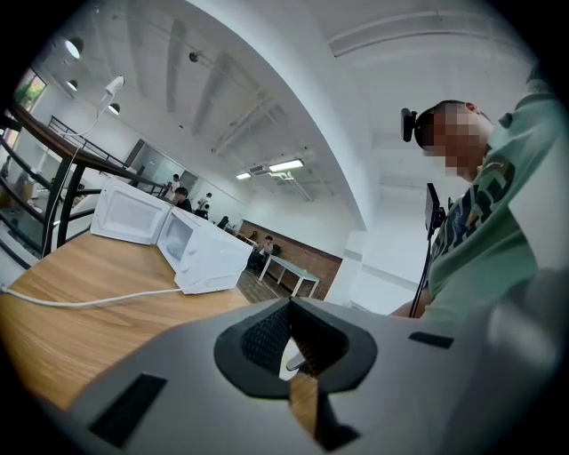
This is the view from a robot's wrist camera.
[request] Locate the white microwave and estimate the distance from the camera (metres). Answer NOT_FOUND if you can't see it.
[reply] 213,258, 0.46 meters
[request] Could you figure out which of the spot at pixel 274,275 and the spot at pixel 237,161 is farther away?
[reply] It would be the spot at pixel 237,161.
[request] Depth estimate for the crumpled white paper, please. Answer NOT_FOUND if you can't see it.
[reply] NOT_FOUND
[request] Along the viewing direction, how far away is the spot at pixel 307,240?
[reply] Somewhere near 3.73 meters.
